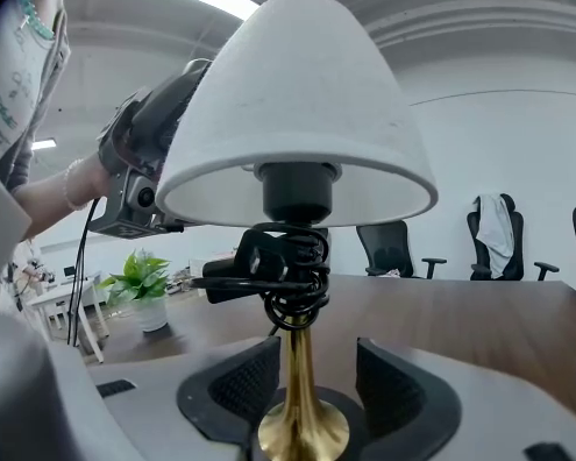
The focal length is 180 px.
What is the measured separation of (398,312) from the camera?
318mm

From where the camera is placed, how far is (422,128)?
1.299 meters

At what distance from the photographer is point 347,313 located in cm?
36.9

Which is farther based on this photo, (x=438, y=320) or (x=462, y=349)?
(x=438, y=320)

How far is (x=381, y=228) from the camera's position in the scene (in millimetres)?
1513

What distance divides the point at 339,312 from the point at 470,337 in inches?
11.22

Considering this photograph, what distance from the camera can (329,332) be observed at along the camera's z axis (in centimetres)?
30.8

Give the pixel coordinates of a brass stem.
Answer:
[297,364]

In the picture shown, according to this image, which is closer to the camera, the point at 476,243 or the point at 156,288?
the point at 156,288

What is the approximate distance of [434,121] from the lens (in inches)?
47.45

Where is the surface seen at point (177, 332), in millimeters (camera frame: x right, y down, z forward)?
(-297, 251, 385)

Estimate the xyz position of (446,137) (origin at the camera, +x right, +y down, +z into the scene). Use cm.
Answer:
(137.9, -90.8, 114.6)

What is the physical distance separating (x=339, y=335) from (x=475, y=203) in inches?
64.60

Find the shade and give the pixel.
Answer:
(296,98)

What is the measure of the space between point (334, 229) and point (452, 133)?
1617mm

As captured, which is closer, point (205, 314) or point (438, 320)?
point (438, 320)

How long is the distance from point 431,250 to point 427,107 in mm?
1418

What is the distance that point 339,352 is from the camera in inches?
9.49

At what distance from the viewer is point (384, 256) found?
141.8 cm
